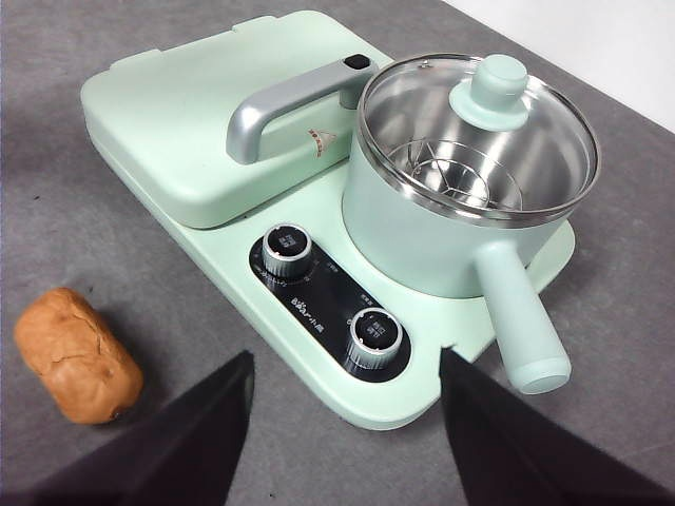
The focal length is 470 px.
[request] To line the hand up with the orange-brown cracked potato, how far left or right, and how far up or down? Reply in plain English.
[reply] 152 mm to the left and 98 mm down in the tool frame.
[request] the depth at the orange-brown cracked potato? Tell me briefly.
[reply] It's roughly 282 mm from the lens.
